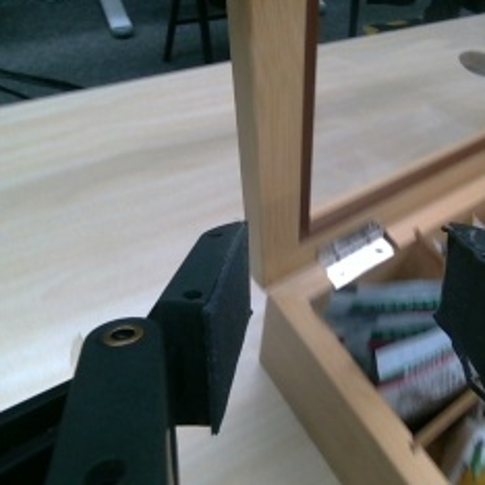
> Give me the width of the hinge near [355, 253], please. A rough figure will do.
2 centimeters
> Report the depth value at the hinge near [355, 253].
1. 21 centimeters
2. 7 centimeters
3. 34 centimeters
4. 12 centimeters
1
